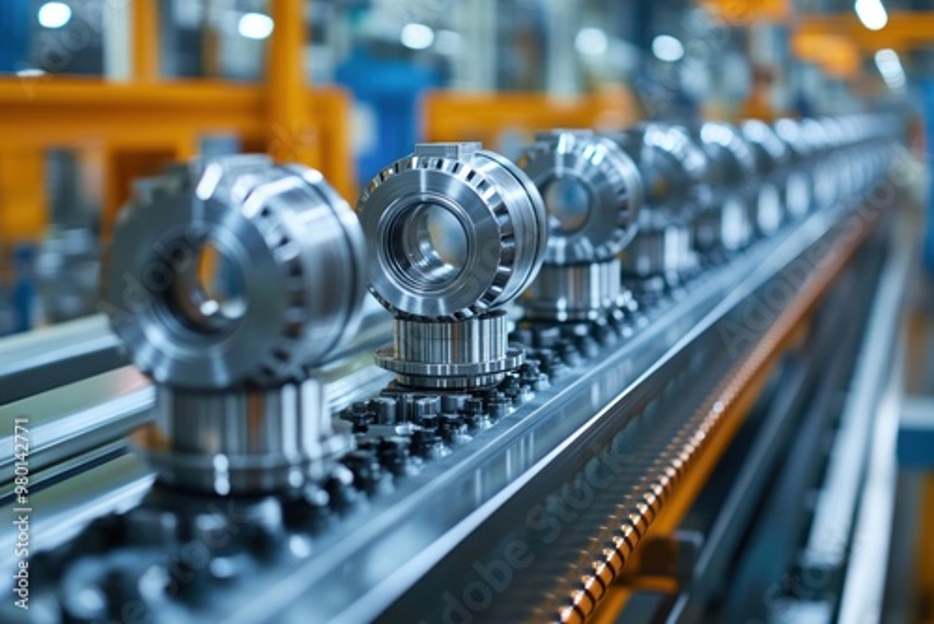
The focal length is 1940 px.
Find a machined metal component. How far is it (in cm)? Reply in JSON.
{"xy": [238, 322], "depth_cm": 85.5}
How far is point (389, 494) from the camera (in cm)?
90.1
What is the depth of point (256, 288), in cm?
84.3
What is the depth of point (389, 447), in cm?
95.9
